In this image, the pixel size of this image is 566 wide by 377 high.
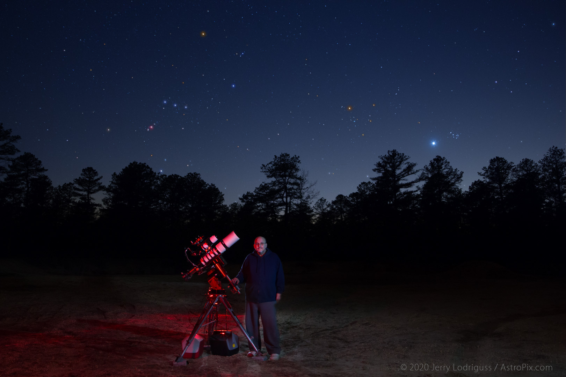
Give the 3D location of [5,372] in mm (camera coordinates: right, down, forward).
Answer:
(-3638, 2412, 4527)

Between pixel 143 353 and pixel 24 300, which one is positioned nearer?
pixel 143 353

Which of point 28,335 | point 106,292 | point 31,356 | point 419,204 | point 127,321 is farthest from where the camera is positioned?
point 419,204

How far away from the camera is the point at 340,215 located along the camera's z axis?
50406mm

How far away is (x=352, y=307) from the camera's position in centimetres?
1079

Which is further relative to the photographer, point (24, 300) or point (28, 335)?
point (24, 300)

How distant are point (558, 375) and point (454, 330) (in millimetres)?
2625

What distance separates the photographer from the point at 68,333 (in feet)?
24.2

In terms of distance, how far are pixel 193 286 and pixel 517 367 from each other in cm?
1227

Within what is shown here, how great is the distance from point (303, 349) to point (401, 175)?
141ft

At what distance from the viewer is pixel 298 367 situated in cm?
547

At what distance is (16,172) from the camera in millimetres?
44344

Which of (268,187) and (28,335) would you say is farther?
(268,187)

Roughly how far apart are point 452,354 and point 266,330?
323cm

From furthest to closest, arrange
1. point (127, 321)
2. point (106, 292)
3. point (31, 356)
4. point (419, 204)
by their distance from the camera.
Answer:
1. point (419, 204)
2. point (106, 292)
3. point (127, 321)
4. point (31, 356)

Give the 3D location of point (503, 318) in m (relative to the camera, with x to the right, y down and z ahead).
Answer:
(5.29, 3.12, 8.30)

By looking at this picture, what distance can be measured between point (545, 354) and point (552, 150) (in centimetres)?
5061

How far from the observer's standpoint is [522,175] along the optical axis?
148 feet

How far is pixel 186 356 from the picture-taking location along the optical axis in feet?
18.1

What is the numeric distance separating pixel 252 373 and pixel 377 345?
114 inches

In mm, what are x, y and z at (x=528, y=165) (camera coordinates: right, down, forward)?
(32041, -2946, 45219)

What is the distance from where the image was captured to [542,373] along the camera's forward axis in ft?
16.0

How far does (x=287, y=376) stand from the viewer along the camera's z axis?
4965 millimetres
